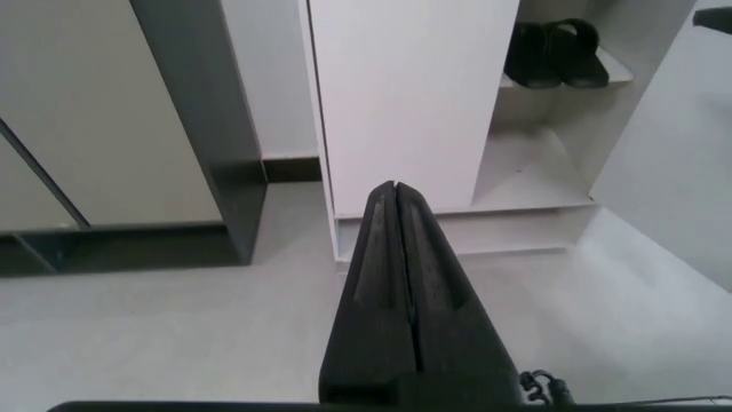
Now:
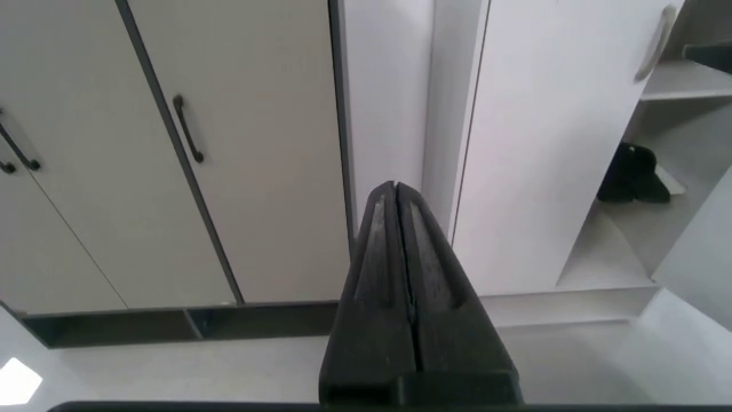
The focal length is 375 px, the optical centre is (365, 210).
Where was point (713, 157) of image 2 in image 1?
[663, 22]
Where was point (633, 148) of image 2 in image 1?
[573, 28]
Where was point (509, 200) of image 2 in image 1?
[385, 77]
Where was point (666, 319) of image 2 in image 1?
[610, 249]
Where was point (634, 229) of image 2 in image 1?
[575, 139]
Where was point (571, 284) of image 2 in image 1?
[491, 202]
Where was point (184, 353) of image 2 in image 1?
[37, 289]
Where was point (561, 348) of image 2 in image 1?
[481, 281]
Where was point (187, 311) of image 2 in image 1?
[21, 238]
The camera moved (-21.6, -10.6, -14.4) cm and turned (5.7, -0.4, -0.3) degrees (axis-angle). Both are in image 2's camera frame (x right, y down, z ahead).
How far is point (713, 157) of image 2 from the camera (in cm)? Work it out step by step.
In image 1: (663, 22)
Lens distortion: small
With the camera's turn undone = (663, 22) rotated by (-5.7, 0.4, 0.3) degrees = (655, 67)
Parallax in y = 67 - 157 = -90 px
Pixels from centre = 67 - 210 = -143 px
Depth = (focal length * move down - pixels from centre * move ahead) / parallax = (375 * (-10.6) - (-143) * (-14.4)) / (-90) = (-3975 - 2059.2) / (-90) = -6034.2 / (-90) = 67.0 cm
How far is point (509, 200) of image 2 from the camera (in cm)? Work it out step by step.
In image 1: (385, 77)
Lens distortion: small
With the camera's turn undone = (385, 77) rotated by (-5.7, 0.4, 0.3) degrees = (388, 118)
Parallax in x = 388 - 509 = -121 px
Pixels from centre = 388 - 365 = 23 px
Depth = (focal length * move right - pixels from centre * move ahead) / parallax = (375 * (-21.6) - 23 * (-14.4)) / (-121) = (-8100 - (-331.2)) / (-121) = -7768.8 / (-121) = 64.2 cm
